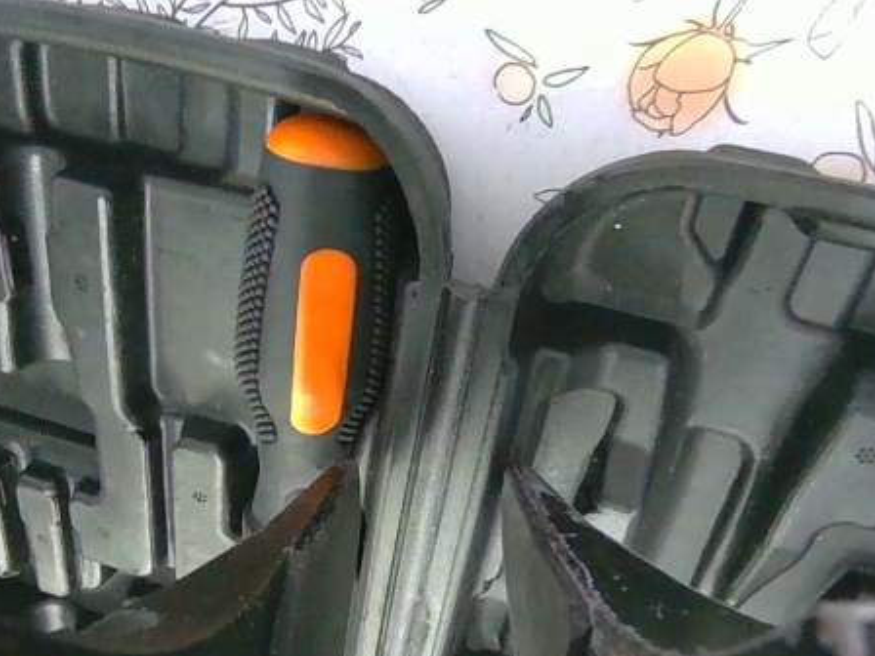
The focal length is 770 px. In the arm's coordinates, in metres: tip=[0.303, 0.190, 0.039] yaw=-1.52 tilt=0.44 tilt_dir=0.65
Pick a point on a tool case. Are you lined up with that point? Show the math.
Tool case: at (770, 368)
Going straight down, the gripper lands at: (432, 469)
Offset right in the image ~ 0.060 m
Offset up in the image ~ 0.023 m
Image right, in the arm's axes = (cos(yaw), sin(yaw)) = (cos(-1.52), sin(-1.52)) = (0.051, -0.999)
Image up, in the arm's axes = (-sin(yaw), cos(yaw)) = (0.999, 0.051)
Move = offset right * image right + offset up * image up = 0.060 * (0.051, -0.999) + 0.023 * (0.999, 0.051) = (0.026, -0.059) m
Target = tip + move = (0.303, 0.190) + (0.026, -0.059) = (0.329, 0.131) m
Distance to move = sqrt(0.026**2 + (-0.059)**2) = 0.064 m
Lined up (within 0.02 m)? 0.064 >= 0.02, so no
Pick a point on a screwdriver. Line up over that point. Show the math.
Screwdriver: at (319, 246)
Going straight down, the gripper lands at: (432, 469)
Offset right in the image ~ -0.019 m
Offset up in the image ~ 0.045 m
Image right, in the arm's axes = (cos(yaw), sin(yaw)) = (cos(-1.52), sin(-1.52)) = (0.051, -0.999)
Image up, in the arm's axes = (-sin(yaw), cos(yaw)) = (0.999, 0.051)
Move = offset right * image right + offset up * image up = -0.019 * (0.051, -0.999) + 0.045 * (0.999, 0.051) = (0.044, 0.021) m
Target = tip + move = (0.303, 0.190) + (0.044, 0.021) = (0.347, 0.211) m
Distance to move = sqrt(0.044**2 + 0.021**2) = 0.049 m
Already lined up (within 0.02 m)? 0.049 >= 0.02, so no
